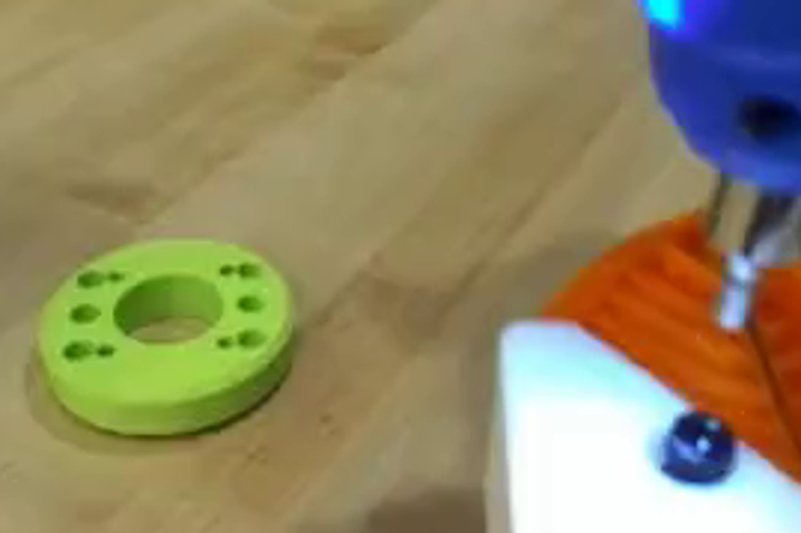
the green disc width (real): 8.4 centimeters
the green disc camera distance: 35.4 centimeters
